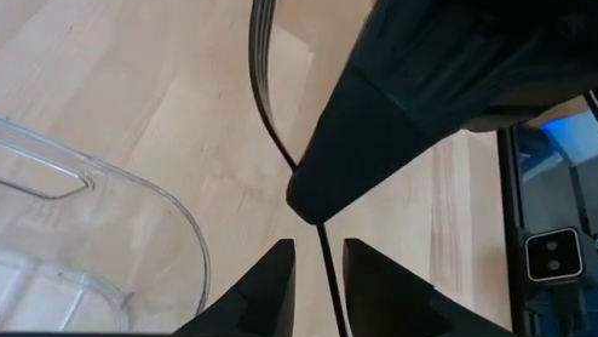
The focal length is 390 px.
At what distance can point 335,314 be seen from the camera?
254mm

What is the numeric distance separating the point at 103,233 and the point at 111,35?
142 mm

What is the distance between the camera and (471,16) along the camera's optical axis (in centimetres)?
9.1

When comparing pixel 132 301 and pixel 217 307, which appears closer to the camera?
pixel 217 307

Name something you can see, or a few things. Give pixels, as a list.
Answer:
- clear tray (132, 194)

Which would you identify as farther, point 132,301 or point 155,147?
point 155,147

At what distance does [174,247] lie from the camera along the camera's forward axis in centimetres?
22.3

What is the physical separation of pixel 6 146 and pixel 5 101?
0.029 metres

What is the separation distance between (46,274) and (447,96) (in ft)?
0.649

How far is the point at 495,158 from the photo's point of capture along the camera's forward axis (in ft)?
1.419

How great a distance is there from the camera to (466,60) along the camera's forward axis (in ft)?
0.303

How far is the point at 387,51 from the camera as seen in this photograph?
0.092 metres

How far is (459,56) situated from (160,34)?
25.0 cm

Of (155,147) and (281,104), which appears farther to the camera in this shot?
(281,104)

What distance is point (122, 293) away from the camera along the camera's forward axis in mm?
199

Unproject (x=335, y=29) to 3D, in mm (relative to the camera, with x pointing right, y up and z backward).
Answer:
(36, 136, -393)

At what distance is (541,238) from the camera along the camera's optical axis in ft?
1.163

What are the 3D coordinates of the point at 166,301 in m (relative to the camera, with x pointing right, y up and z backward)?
(-0.073, -0.073, -0.208)
